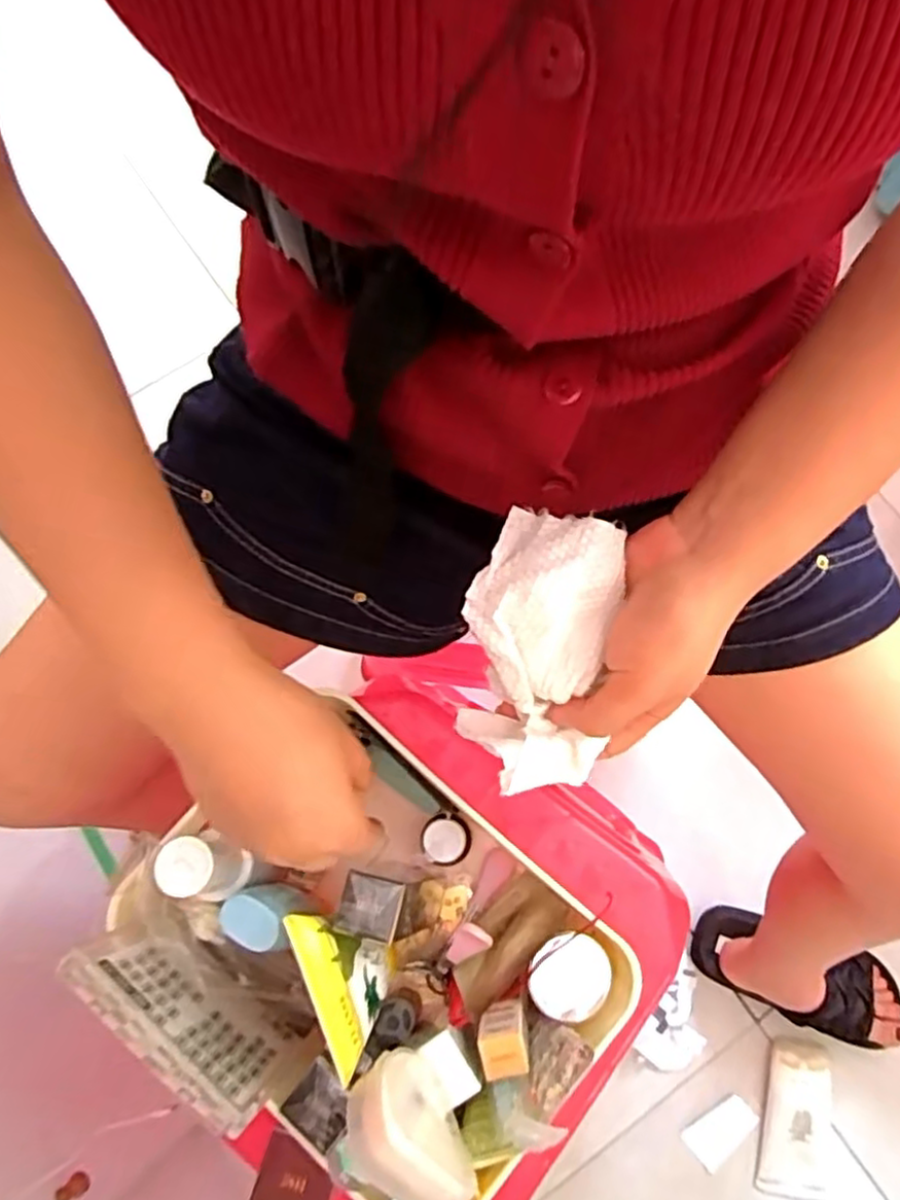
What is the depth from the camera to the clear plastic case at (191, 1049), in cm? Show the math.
Opposite edges: (72, 951), (258, 1111)
Actual size across the line of sight ≈ 11.9 cm
Size in the image = √((258 − 72)² + (1111 − 951)²) = 245 px
Focal length ≈ 710 px
Depth = focal length × actual size ÷ size in the image = 710 × 11.9 ÷ 245 = 34.5 cm
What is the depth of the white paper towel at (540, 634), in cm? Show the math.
Opposite edges: (551, 514), (515, 795)
Actual size across the line of sight ≈ 12.9 cm
Size in the image = √((551 − 515)² + (795 − 514)²) = 283 px
Depth = focal length × actual size ÷ size in the image = 710 × 12.9 ÷ 283 = 32.4 cm
